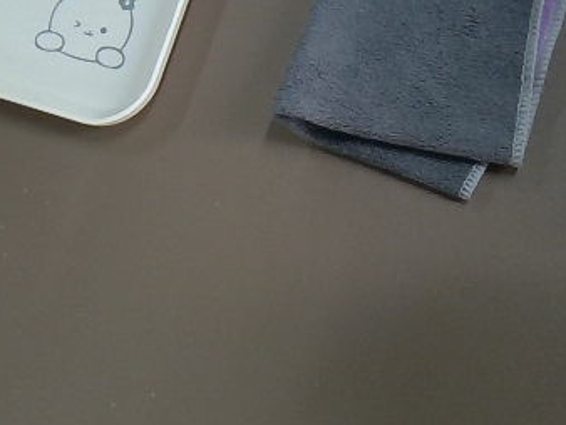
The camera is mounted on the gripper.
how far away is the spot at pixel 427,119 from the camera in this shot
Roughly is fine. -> Around 15 in.
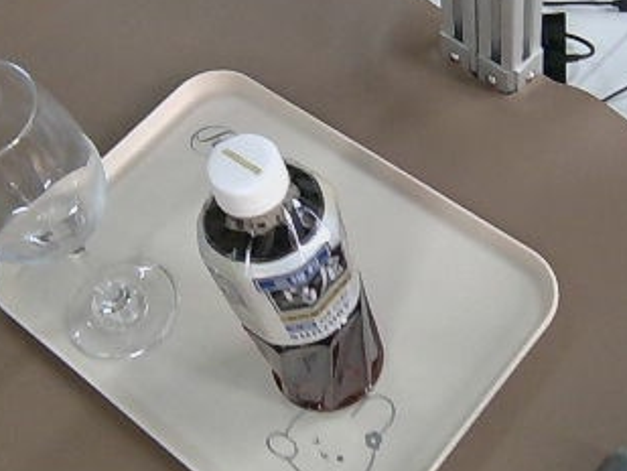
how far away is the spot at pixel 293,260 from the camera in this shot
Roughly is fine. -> Around 15 in.
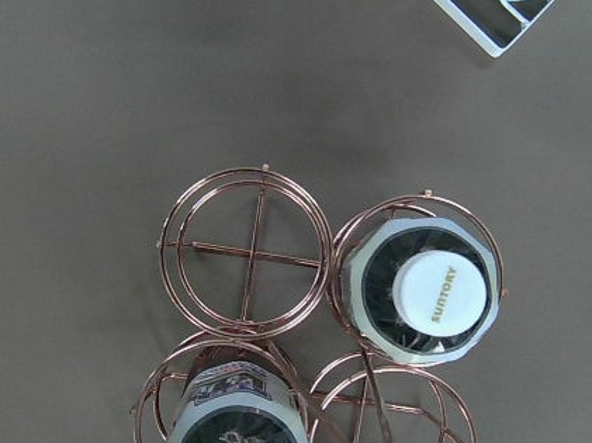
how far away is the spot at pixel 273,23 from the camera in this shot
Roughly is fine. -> Around 18 in.
